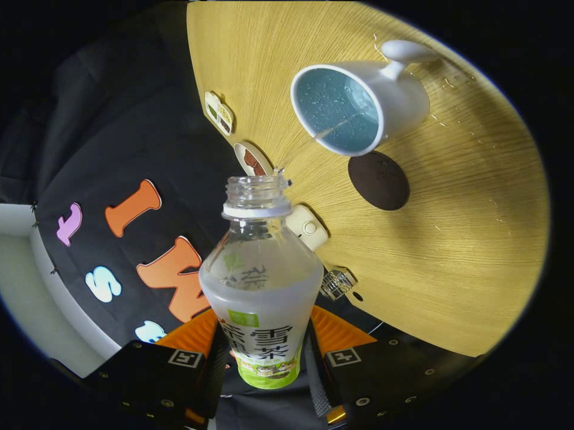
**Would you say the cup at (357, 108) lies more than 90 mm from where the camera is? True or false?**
true

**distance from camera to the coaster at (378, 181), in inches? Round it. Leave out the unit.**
9

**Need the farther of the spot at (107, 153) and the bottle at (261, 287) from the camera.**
spot at (107, 153)

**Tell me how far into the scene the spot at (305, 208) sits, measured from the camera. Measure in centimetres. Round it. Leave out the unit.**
46

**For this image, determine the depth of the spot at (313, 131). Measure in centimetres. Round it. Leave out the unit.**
14

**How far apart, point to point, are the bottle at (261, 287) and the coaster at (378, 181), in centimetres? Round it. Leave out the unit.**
23

